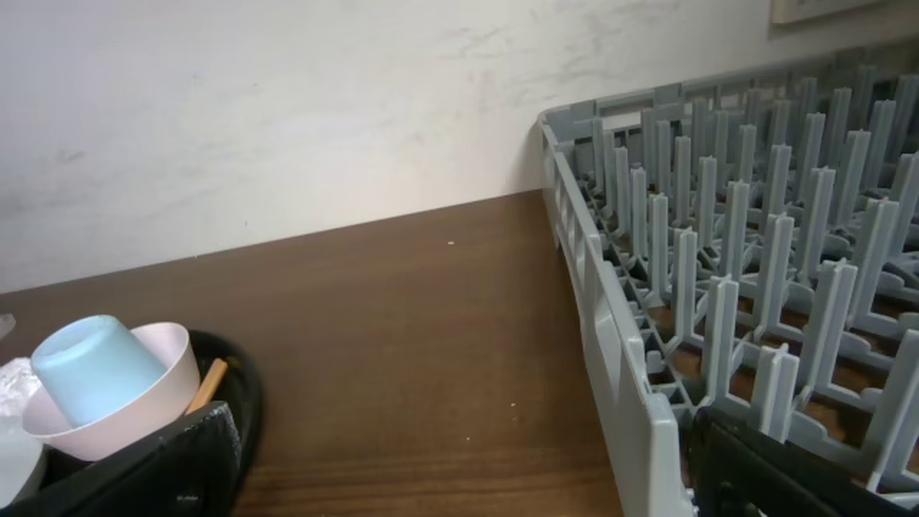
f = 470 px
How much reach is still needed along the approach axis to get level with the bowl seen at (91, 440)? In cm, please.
16.0 cm

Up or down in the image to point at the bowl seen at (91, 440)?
down

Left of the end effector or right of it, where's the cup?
left

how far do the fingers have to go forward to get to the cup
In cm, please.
18.6 cm

